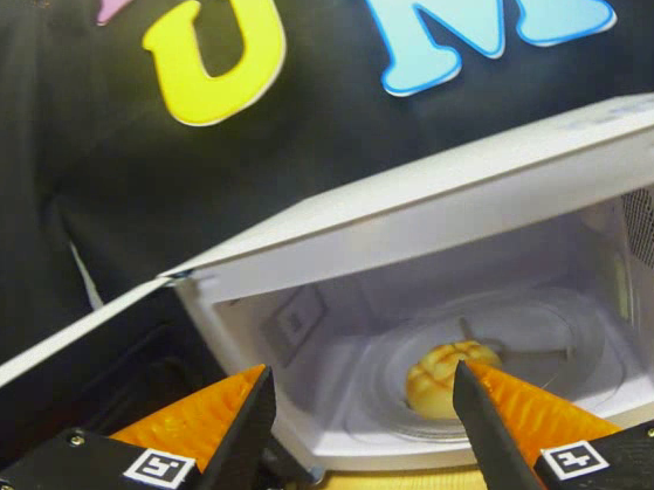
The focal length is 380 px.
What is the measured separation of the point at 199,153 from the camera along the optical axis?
60.3 centimetres

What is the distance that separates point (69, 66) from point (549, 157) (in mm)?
1023

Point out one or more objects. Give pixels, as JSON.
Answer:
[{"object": "glass turntable", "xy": [539, 357]}, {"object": "bun", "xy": [435, 378]}]

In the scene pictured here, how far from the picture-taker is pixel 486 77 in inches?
15.84

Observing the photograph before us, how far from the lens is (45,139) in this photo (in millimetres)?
725

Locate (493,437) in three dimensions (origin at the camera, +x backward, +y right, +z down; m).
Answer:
(-0.091, 0.047, 0.066)

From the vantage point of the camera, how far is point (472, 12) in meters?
0.373

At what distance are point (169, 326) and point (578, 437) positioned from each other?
190 millimetres

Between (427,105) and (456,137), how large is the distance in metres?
0.060

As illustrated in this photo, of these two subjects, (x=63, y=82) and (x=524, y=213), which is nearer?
(x=524, y=213)

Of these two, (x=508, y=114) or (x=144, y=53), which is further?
(x=144, y=53)

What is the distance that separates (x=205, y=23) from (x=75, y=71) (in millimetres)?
423

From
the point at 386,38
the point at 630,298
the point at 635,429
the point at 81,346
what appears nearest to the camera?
the point at 635,429

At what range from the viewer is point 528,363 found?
27.2 centimetres

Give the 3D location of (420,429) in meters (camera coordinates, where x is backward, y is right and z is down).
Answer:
(-0.251, 0.066, 0.161)

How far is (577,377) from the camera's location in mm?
226

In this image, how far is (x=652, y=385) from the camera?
172 mm

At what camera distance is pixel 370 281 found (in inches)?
17.74
